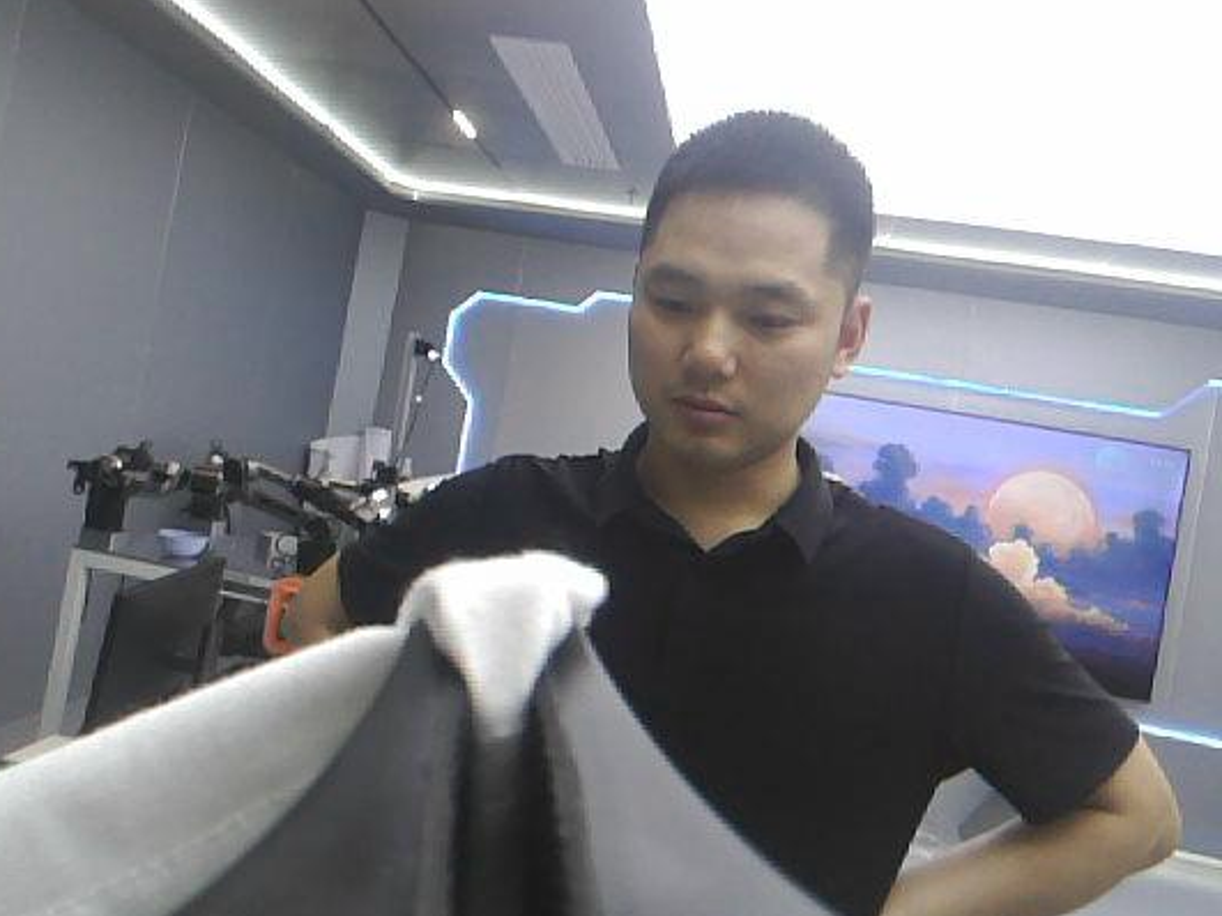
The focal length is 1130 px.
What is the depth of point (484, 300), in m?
5.744
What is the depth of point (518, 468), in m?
1.023
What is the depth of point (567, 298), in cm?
560.6
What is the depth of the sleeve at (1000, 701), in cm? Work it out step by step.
Physical size ≈ 10.6 cm
Edges: (954, 742), (1062, 647)
Size in the image = √((1062 - 954)² + (742 - 647)²) = 144 px
Depth = focal length × physical size / size in the image = 1130 × 10.6 / 144 = 83.2 cm
